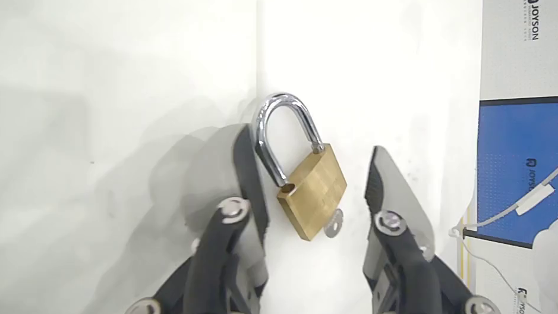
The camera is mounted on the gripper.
1. With y measured downward from the top of the image, whose center has the higher y number, the brass padlock or the steel shackle?
the brass padlock
2. After mirroring the image top-to-bottom, which would appear higher, the brass padlock or the steel shackle?
the brass padlock
